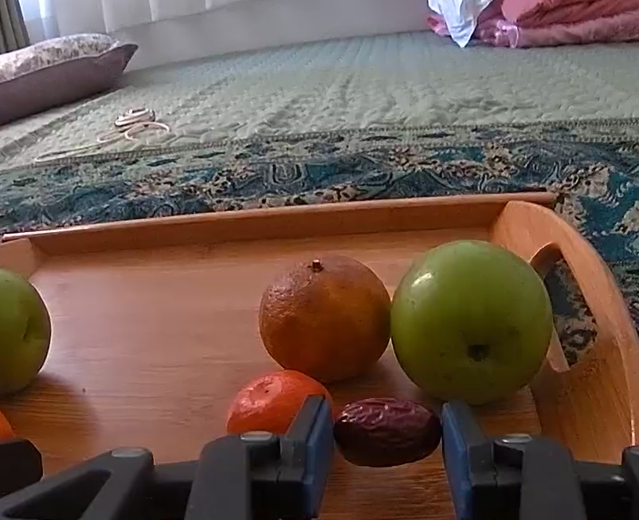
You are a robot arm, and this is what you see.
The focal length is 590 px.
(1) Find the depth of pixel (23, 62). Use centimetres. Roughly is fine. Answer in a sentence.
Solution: The estimated depth of pixel (23, 62) from the camera is 121 cm.
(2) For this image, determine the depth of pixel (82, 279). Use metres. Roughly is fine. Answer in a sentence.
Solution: The distance from the camera to pixel (82, 279) is 0.35 m.
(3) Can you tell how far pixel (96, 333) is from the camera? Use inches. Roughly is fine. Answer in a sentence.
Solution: The estimated depth of pixel (96, 333) from the camera is 11 in.
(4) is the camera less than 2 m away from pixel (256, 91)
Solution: yes
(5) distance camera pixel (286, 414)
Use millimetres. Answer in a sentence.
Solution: From where the picture was taken, pixel (286, 414) is about 179 mm away.
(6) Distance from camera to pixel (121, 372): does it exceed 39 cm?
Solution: no
